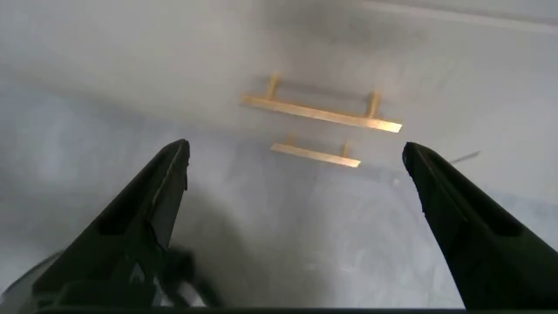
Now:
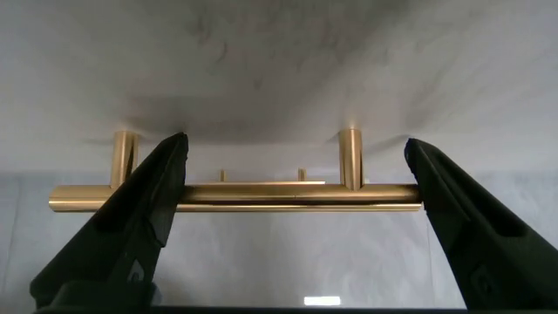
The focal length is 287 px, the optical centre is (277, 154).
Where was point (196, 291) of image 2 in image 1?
[244, 232]
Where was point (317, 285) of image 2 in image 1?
[336, 252]
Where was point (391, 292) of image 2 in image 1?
[395, 272]
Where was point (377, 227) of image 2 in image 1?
[395, 219]
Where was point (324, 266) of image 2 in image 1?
[345, 239]
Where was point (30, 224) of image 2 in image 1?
[141, 158]
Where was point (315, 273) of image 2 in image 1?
[336, 242]
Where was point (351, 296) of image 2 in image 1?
[361, 269]
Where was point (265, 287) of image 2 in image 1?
[295, 243]
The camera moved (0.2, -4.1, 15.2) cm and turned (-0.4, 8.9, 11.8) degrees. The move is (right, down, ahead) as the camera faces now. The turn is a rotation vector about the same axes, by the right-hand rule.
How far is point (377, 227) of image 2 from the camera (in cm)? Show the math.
Same point in image 1: (395, 219)
Lens distortion: small
With the camera's turn undone = (395, 219) rotated by (0.4, -8.9, -11.8) degrees = (356, 194)
Disparity in y = 194 - 227 = -33 px
Pixels from centre = 194 - 154 = 40 px
Depth = (focal length * move down - pixels from centre * move ahead) / disparity = (287 * (-4.1) - 40 * 15.2) / (-33) = (-1176.7 - 608) / (-33) = -1784.7 / (-33) = 54.1 cm
